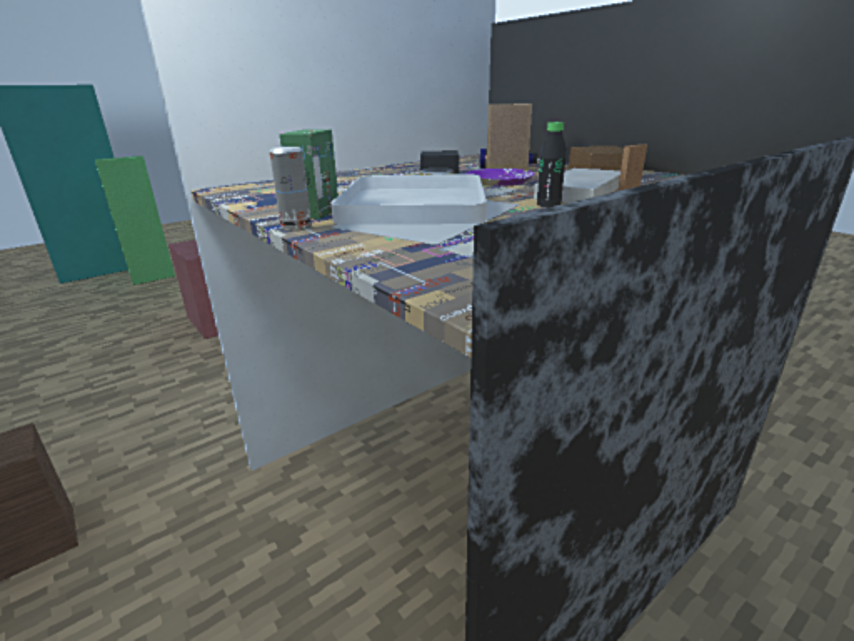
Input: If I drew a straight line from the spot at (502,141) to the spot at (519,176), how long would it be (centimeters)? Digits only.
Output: 13
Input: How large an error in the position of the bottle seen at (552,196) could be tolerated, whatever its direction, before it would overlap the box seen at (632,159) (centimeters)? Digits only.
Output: 20
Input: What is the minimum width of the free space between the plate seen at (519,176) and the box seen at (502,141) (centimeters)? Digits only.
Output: 4
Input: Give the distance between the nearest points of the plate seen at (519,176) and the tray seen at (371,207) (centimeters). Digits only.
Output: 4
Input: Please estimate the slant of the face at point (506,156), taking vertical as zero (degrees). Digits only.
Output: 0
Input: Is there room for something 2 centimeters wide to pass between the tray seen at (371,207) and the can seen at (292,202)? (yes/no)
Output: Yes.
